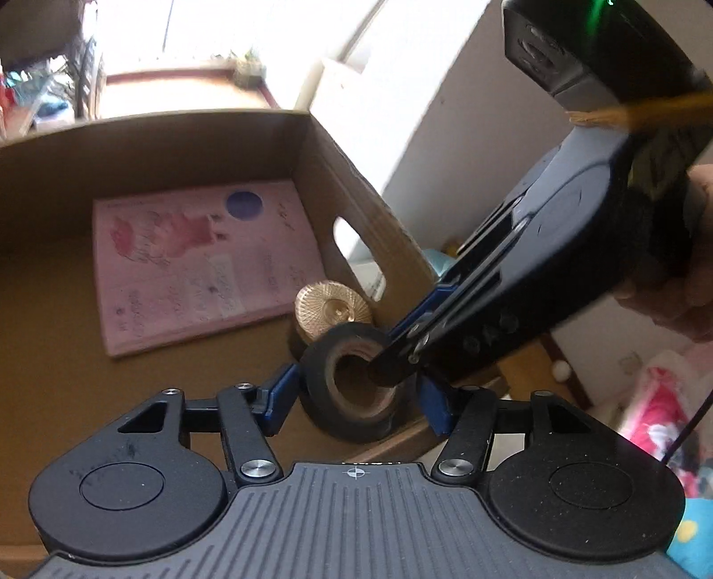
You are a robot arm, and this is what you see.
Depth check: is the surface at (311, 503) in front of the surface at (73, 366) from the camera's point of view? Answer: Yep.
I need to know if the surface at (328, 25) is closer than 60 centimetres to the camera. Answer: Nope.
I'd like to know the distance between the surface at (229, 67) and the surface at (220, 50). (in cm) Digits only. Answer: 13.9
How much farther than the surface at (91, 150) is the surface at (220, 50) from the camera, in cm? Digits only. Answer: 127.0
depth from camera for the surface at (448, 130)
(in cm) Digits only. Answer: 63.1
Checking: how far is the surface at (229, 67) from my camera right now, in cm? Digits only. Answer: 150.2
